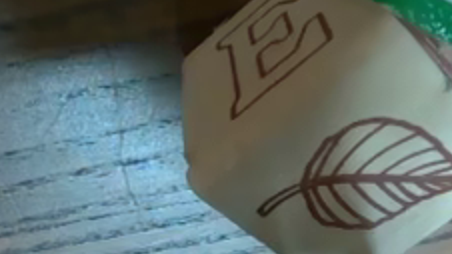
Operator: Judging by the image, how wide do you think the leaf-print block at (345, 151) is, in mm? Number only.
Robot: 31
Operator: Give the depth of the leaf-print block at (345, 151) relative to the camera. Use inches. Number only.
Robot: 2.9
